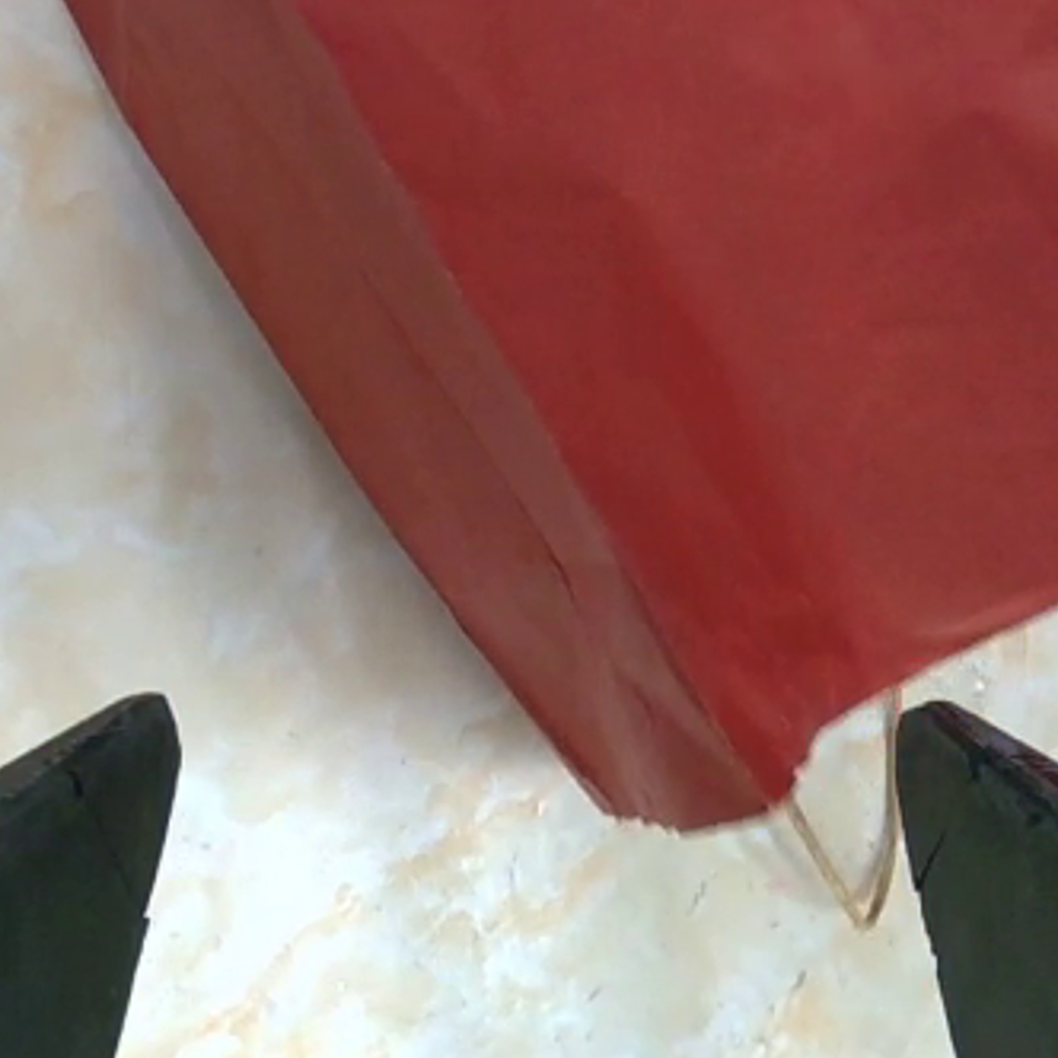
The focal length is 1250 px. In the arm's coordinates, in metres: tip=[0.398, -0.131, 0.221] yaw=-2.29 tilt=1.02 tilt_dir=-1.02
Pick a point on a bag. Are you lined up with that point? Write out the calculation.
Bag: pixel (801, 237)
Spot straight below the gripper: (218, 704)
Gap right in the picture: about 0.065 m
Gap up in the picture: about 0.082 m
Picture right, in the arm's axes = (cos(yaw), sin(yaw)) = (cos(-2.29), sin(-2.29)) = (-0.659, -0.752)
Picture up, in the arm's axes = (-sin(yaw), cos(yaw)) = (0.752, -0.659)
Move = gap right * picture right + gap up * picture up = 0.065 * (-0.659, -0.752) + 0.082 * (0.752, -0.659) = (0.019, -0.103) m
Target = tip + move = (0.398, -0.131) + (0.019, -0.103) = (0.417, -0.234) m
Length of the move = sqrt(0.019^2 + (-0.103)^2) = 0.105 m
Lined up (within 0.02 m)? 0.105 >= 0.02, so no
